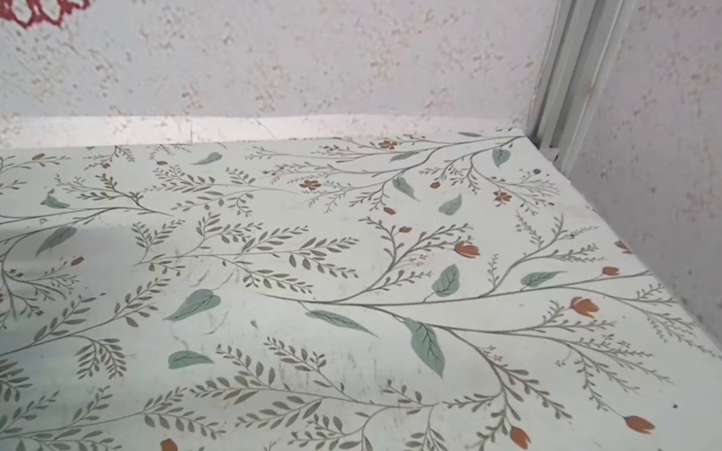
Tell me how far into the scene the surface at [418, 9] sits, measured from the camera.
46.6 centimetres.
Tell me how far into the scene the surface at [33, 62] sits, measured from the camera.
42.3 centimetres.
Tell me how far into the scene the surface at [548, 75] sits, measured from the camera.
50.2 centimetres.
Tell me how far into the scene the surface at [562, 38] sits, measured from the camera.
48.5 centimetres.
